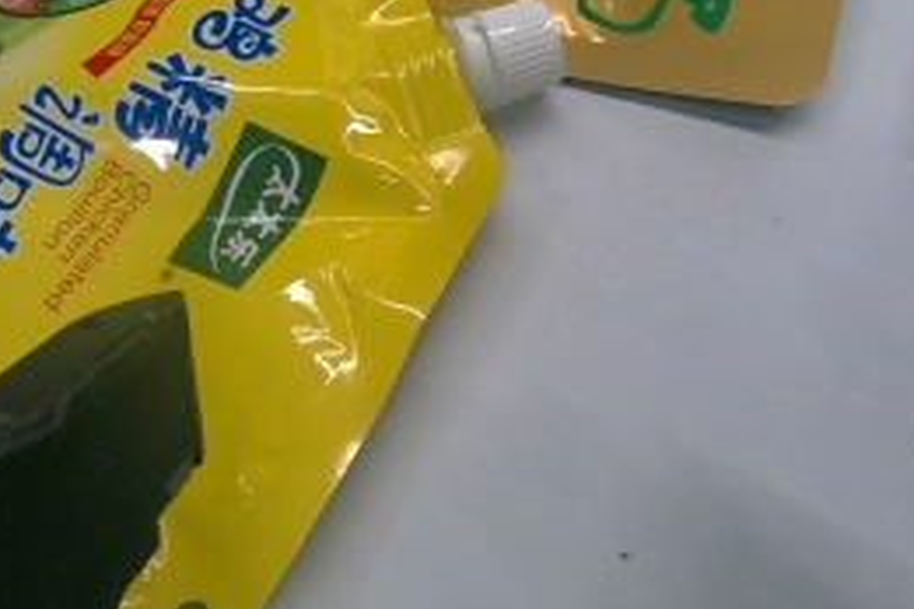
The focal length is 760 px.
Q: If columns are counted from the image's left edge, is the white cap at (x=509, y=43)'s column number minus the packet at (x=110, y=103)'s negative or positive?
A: positive
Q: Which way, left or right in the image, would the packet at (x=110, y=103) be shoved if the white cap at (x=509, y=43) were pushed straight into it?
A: left
